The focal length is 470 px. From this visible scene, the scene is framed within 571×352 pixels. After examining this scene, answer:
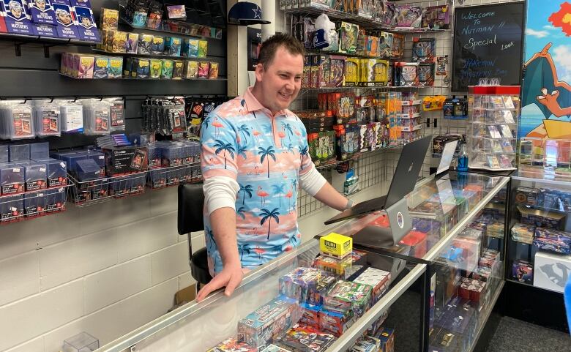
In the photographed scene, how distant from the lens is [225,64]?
341 cm

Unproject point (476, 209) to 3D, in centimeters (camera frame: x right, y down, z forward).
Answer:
(103, 18, 252)

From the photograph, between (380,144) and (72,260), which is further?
(380,144)

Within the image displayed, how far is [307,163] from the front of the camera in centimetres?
230

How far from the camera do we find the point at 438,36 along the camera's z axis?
5.33m

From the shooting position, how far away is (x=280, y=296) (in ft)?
4.68

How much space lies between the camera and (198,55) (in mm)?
3045

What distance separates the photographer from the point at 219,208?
1.66 metres

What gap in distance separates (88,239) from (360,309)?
1.94 meters

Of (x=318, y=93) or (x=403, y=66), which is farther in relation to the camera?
(x=403, y=66)

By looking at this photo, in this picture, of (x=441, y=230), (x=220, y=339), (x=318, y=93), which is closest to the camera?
(x=220, y=339)

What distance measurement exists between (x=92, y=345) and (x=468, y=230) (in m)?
2.19

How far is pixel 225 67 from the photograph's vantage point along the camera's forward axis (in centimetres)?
341

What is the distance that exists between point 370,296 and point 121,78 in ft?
6.48

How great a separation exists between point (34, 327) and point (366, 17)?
3.49 m

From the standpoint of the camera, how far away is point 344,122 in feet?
13.3

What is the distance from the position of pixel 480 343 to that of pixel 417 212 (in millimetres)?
1108

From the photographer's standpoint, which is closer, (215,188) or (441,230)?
(215,188)

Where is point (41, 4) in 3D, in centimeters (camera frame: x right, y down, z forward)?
(-112, -79, 214)

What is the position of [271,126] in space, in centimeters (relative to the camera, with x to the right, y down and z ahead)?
(-6, -21, 199)

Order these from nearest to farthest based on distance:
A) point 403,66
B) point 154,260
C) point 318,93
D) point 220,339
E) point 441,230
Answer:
point 220,339, point 441,230, point 154,260, point 318,93, point 403,66

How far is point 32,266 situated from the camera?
247 cm

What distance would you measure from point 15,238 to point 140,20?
4.40 ft
